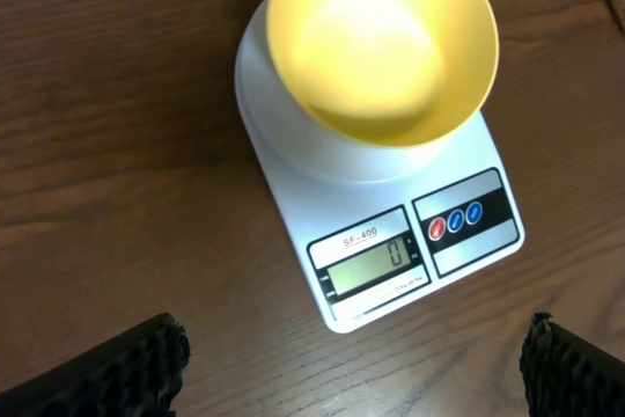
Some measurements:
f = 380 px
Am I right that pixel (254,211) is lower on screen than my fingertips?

no

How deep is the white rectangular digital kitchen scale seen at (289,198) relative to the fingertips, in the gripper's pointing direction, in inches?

5.4 in

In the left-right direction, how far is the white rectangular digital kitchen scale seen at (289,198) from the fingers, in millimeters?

42 mm left

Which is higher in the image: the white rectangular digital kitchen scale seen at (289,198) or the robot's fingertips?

the white rectangular digital kitchen scale seen at (289,198)

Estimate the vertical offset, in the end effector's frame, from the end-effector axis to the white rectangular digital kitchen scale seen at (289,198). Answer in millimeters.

22 mm down

